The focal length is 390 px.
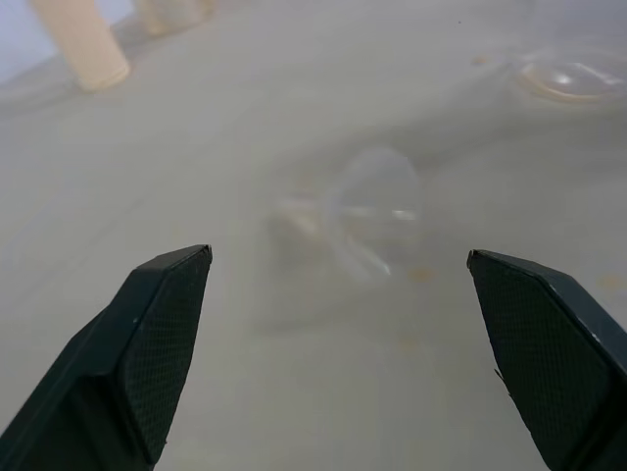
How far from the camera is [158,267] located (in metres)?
0.076

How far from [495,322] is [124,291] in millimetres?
78

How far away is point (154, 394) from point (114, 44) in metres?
0.501

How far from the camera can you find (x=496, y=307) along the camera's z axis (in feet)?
0.289

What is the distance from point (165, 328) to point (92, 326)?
1.2 centimetres

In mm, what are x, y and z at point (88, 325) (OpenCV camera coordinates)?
(-37, 15, 63)

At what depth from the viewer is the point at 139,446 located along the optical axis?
0.064 m

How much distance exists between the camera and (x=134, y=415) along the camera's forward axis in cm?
6.0

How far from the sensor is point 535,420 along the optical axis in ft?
0.236

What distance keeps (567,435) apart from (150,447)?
71mm

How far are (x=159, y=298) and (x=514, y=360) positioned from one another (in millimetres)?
71

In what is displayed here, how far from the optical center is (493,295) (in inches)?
3.54

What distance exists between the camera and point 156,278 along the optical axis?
72mm

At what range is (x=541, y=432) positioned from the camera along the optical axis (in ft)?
0.230

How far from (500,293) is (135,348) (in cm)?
7.5

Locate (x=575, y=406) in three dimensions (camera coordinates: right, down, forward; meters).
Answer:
(0.043, 0.028, 0.063)

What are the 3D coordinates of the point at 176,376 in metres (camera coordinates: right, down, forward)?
(-0.027, 0.027, 0.076)

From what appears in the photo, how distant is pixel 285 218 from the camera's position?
235mm
